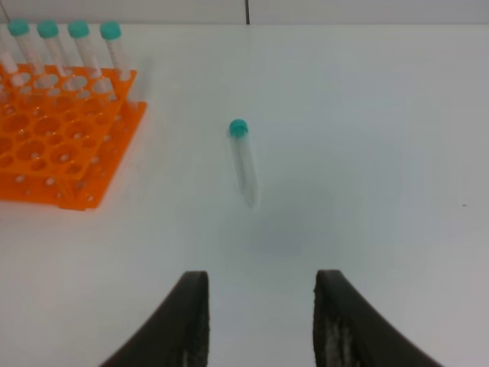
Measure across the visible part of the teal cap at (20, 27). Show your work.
True size ≈ 2.1 cm
Edge pixels: (8, 27), (28, 27)
Size in the image = 28 - 8 = 20 px
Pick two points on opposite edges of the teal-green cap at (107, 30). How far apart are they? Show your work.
True size ≈ 1.9 cm
Edge pixels: (100, 33), (119, 28)
Size in the image = sqrt((119 - 100)^2 + (33 - 28)^2) = 20 px
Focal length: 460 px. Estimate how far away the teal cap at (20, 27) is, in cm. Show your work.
Distance from the camera = focal length * true size / size in the image = 460 * 2.1 / 20 = 48.3 cm
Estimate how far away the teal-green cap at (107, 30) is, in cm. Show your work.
Distance from the camera = focal length * true size / size in the image = 460 * 1.9 / 20 = 43.7 cm
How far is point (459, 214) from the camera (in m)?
0.45
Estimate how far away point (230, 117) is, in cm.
55.5
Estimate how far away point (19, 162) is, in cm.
44.6
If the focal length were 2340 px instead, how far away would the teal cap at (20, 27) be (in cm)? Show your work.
Distance from the camera = focal length * true size / size in the image = 2340 * 2.1 / 20 = 245.7 cm
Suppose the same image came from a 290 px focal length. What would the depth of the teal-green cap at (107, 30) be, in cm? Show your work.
Distance from the camera = focal length * true size / size in the image = 290 * 1.9 / 20 = 27.6 cm
